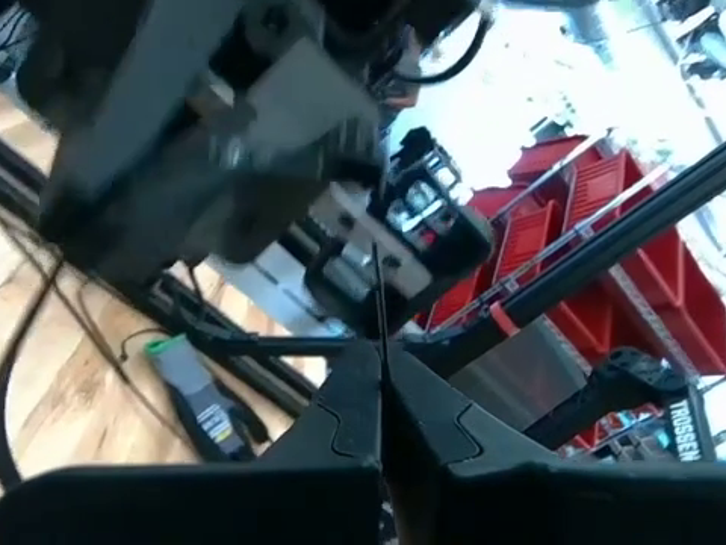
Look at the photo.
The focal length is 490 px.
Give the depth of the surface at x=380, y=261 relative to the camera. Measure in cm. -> 16.3 centimeters
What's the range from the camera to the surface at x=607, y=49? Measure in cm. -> 362.7 centimeters
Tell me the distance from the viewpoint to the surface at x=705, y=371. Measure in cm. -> 209.0 centimeters
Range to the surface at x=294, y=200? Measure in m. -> 0.133 meters
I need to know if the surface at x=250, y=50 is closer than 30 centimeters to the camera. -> yep
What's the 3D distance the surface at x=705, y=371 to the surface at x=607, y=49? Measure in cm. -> 255.9 centimeters
